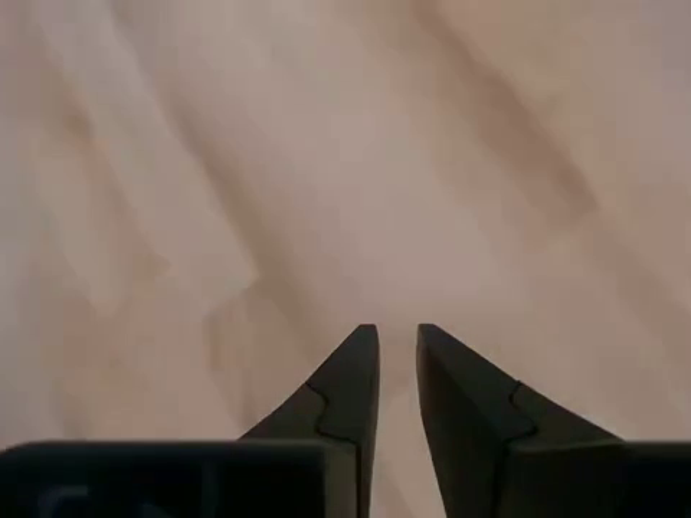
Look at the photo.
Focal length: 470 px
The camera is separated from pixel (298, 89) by 23.3 centimeters.
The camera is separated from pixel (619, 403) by 17.7 centimeters.
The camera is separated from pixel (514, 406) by 6.6 centimeters.
